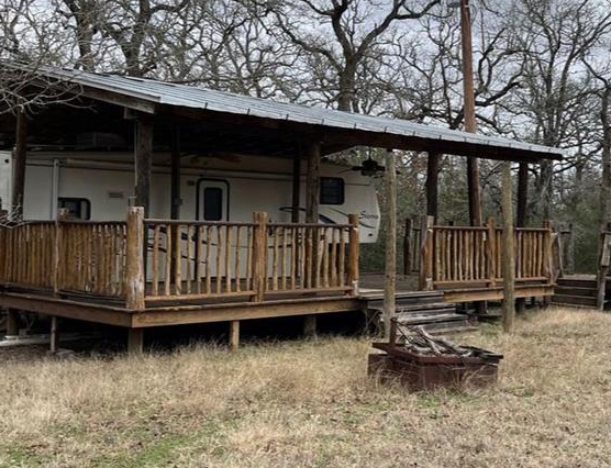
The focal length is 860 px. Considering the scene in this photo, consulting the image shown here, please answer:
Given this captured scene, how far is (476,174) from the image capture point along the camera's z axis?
48.5ft

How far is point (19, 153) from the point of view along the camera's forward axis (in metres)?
11.6

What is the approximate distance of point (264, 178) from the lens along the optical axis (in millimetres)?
13787

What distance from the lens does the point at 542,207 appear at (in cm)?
2856

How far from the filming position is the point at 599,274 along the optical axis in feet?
54.6

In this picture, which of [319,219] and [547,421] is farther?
[319,219]

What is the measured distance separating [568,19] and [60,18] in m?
20.7

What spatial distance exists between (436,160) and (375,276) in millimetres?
3286

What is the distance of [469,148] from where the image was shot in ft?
43.2

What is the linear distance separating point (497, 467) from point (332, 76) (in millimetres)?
23803

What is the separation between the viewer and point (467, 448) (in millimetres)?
6139

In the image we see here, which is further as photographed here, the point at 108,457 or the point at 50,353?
the point at 50,353

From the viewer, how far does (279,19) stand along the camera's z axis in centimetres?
2605

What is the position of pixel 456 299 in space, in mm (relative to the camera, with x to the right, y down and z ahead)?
(2375, 1025, 13391)

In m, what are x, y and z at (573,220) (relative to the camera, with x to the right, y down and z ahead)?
(8.91, -0.45, 28.00)

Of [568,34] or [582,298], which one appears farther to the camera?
[568,34]

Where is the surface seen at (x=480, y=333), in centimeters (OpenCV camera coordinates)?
(253, 143, 1230)

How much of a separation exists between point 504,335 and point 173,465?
6915 millimetres

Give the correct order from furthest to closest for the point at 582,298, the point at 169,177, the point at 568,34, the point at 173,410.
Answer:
the point at 568,34
the point at 582,298
the point at 169,177
the point at 173,410

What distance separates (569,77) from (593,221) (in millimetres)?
5742

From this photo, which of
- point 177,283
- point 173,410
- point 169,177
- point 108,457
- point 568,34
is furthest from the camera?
point 568,34

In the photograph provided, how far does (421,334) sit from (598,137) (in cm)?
2230

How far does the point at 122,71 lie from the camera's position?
19331 mm
